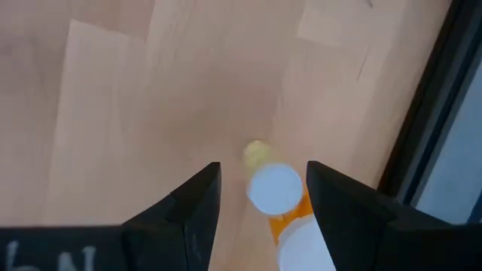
(1) At what distance from the camera does the white cap near (275, 189) appear? Tell me briefly.
Solution: Somewhere near 12.3 cm.
(2) What gripper opening do I need for the white cap near (275, 189)? Tell me briefly.
Solution: roughly 2.6 cm
